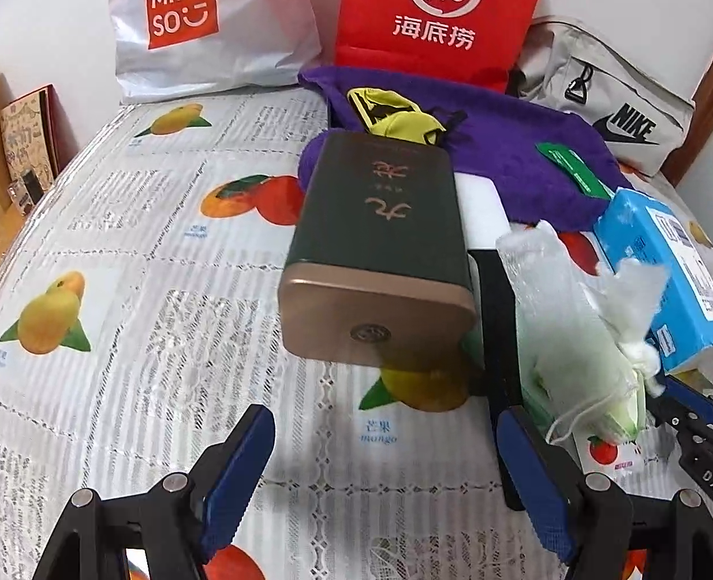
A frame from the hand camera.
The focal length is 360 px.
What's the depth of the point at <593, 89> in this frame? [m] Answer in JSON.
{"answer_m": 0.349}

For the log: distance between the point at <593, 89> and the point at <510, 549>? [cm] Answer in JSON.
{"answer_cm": 52.8}

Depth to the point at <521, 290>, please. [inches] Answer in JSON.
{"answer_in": 6.1}

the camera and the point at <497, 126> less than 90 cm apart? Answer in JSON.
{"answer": true}

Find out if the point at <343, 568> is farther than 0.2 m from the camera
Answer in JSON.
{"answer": false}

